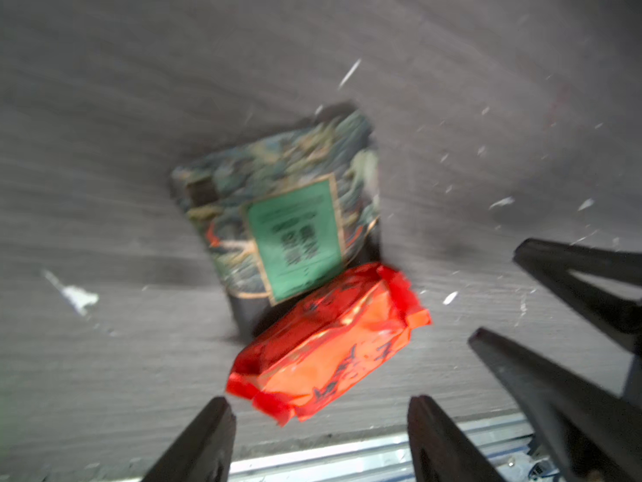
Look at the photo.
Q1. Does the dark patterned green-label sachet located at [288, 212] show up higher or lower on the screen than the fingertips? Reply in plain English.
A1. In the image, the dark patterned green-label sachet located at [288, 212] appears higher than the fingertips.

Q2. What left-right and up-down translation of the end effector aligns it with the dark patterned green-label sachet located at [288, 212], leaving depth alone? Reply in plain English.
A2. The end effector points straight at the dark patterned green-label sachet located at [288, 212] after shifting 1.0 centimeters to the left and 5.1 centimeters up.

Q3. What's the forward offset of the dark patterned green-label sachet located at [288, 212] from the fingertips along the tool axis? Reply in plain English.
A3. The forward offset of the dark patterned green-label sachet located at [288, 212] from the gripper's fingertips along the tool axis is 4.3 centimeters.

